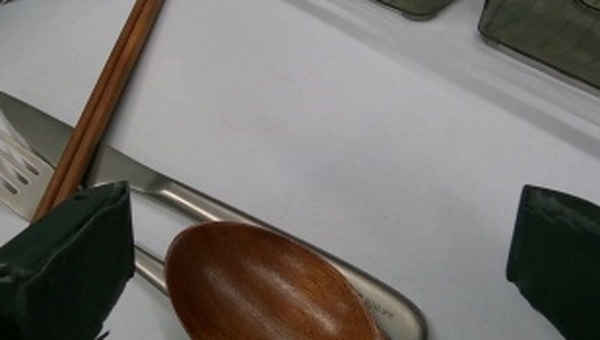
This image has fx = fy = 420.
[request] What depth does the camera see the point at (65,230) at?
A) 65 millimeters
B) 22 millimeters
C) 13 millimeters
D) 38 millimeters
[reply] A) 65 millimeters
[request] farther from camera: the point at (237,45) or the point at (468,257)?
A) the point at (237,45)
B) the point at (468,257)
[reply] A) the point at (237,45)
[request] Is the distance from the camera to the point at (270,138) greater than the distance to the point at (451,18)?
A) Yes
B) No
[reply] B) No
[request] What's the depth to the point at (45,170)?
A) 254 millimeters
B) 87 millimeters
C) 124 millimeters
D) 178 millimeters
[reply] D) 178 millimeters
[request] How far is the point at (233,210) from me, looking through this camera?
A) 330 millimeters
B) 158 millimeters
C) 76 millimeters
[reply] B) 158 millimeters
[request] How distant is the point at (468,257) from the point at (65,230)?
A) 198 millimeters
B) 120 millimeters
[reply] B) 120 millimeters
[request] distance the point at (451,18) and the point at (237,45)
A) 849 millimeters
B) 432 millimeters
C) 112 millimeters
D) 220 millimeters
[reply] C) 112 millimeters
